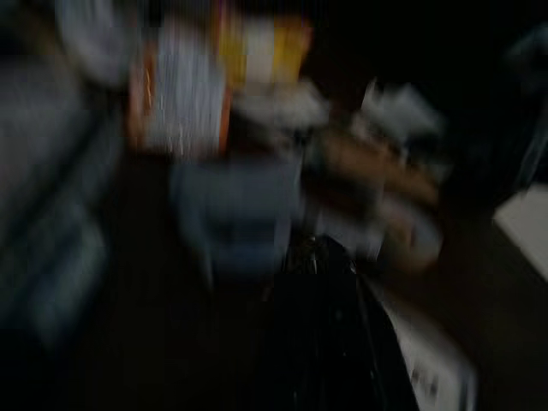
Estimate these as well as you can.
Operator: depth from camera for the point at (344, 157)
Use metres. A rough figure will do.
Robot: 0.27
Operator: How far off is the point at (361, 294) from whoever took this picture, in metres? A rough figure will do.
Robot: 0.08
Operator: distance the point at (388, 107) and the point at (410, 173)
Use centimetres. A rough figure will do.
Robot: 10
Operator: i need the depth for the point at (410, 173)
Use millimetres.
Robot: 316
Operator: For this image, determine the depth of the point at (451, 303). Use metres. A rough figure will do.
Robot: 0.23
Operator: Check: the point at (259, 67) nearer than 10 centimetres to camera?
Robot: no
